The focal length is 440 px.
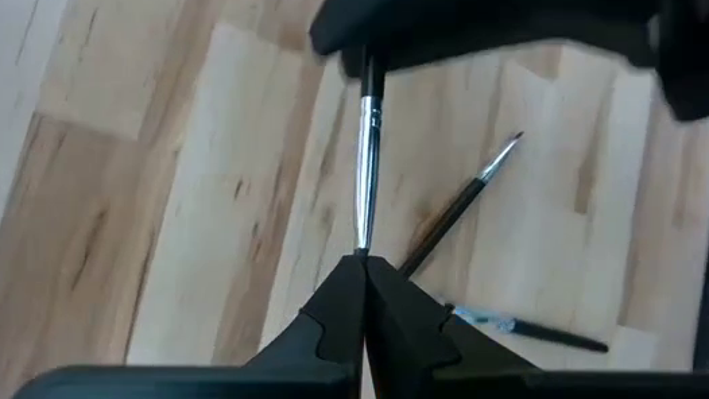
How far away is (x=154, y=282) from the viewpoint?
5.55 inches

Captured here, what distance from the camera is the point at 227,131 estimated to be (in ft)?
0.50

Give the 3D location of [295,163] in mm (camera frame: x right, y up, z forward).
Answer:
(-23, 14, 166)

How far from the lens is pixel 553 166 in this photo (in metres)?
0.24

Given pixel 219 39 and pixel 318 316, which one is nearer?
pixel 318 316

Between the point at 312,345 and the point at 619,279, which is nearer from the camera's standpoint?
the point at 312,345

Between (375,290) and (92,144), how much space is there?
10.4cm

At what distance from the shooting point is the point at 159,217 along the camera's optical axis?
0.14 metres

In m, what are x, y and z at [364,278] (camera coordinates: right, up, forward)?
(0.002, -0.017, 0.092)

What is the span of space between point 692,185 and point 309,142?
0.947 feet

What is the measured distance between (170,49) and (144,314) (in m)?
0.09

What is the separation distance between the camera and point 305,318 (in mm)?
72

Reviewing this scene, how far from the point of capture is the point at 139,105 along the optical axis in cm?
13.9

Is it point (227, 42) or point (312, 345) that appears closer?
point (312, 345)

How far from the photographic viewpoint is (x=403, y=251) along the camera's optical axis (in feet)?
0.63

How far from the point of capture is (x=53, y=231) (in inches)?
4.99

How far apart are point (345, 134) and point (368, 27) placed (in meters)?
0.07
